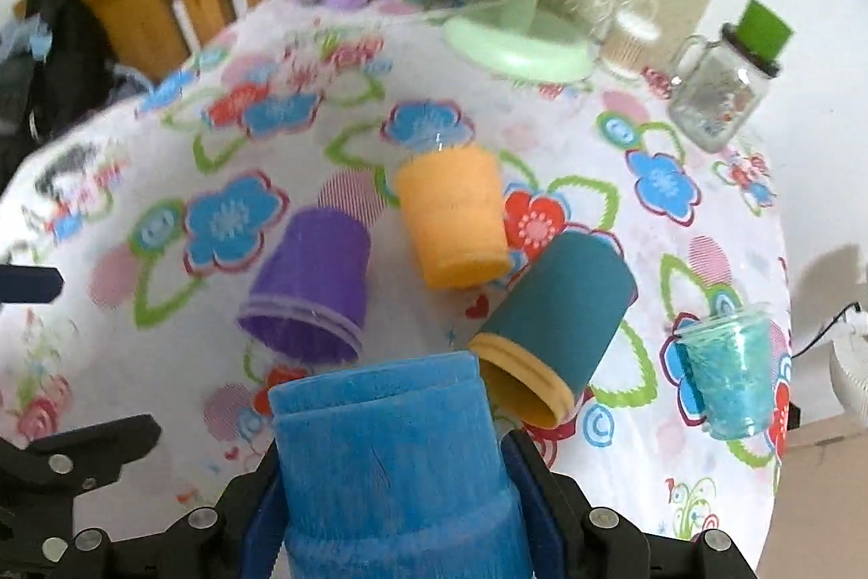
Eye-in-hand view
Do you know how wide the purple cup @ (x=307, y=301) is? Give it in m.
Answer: ~0.058 meters
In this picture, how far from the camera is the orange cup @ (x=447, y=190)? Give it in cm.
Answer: ~21.8 centimeters
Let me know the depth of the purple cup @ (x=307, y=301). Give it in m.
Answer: ~0.185 meters
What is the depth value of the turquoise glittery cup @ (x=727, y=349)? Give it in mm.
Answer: ~194 millimeters
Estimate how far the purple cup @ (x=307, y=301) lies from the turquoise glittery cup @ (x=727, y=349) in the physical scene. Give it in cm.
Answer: ~24.7 centimeters
